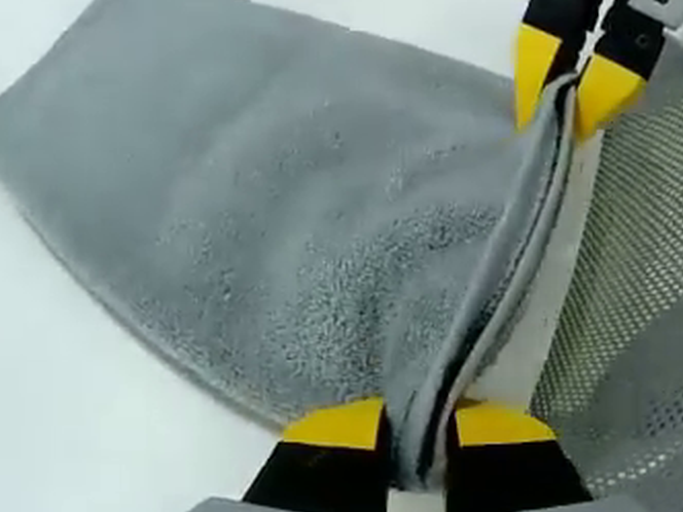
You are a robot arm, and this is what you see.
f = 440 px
the point at (87, 231) depth estimate - 185 mm.
more distant: the point at (307, 206) or the point at (453, 249) - The point at (307, 206).
the point at (334, 206) distance to camera - 172 mm.
depth of the point at (455, 286) - 143 mm.
the point at (177, 52) distance from lens - 233 mm.
the point at (120, 369) depth (from camera) - 168 mm.
true distance the point at (307, 206) to the point at (455, 286) - 68 mm.
